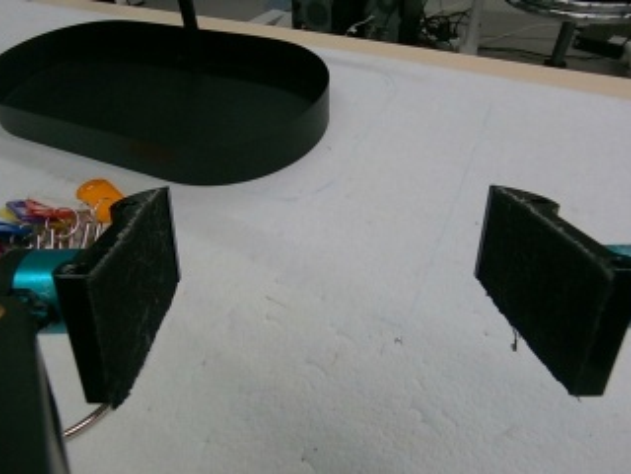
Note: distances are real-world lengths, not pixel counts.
### The spot at pixel (x=458, y=42) is how far from the spot at pixel (x=275, y=180)?
178.4 cm

### whether the spot at pixel (x=578, y=378) is farther from the viewer than the spot at pixel (x=330, y=64)
No

### If I'm looking through this camera, how far away is the spot at pixel (x=275, y=180)?
26.9 cm

### I'm wondering how far the spot at pixel (x=578, y=378) is from the spot at pixel (x=166, y=417).
14.8 cm

